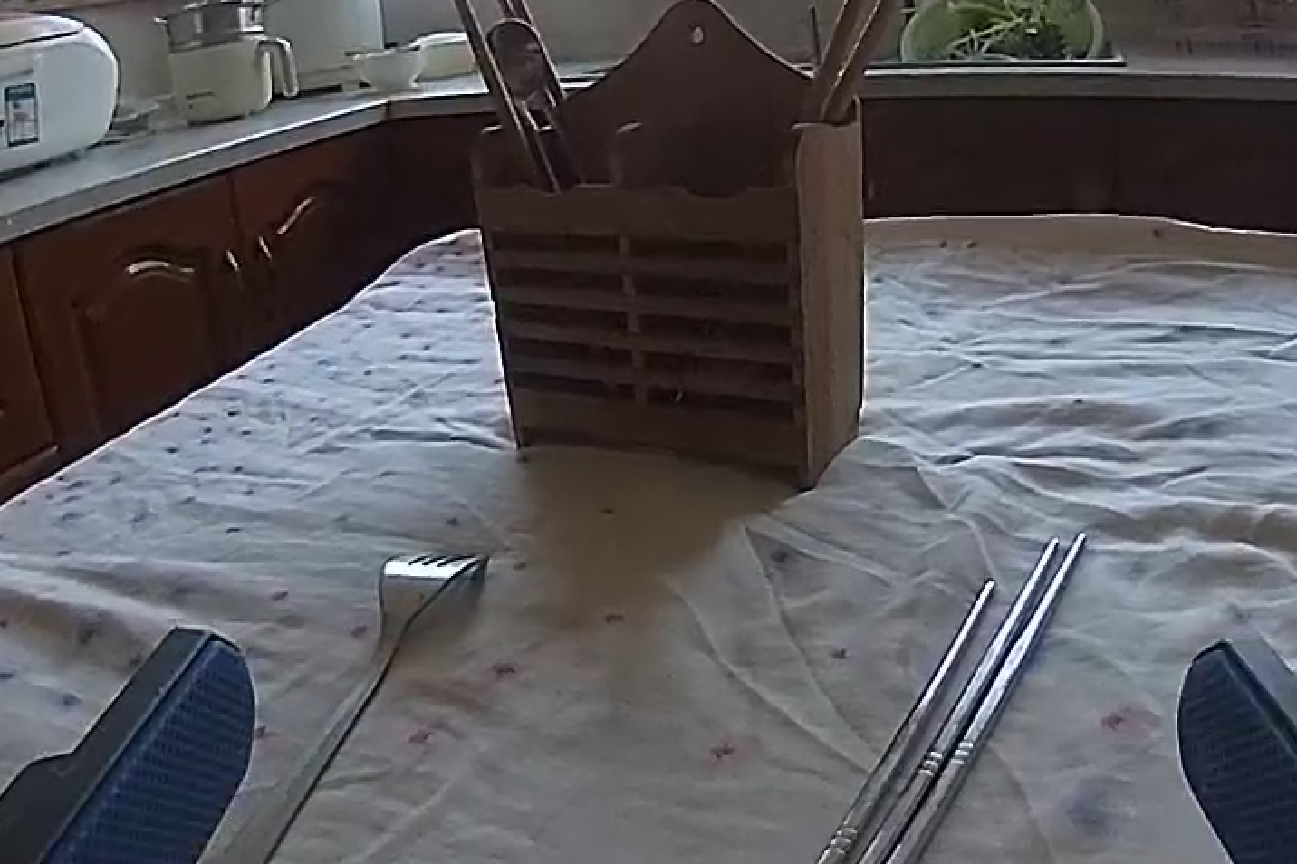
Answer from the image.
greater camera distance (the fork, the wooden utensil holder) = wooden utensil holder
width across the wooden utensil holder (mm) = 157
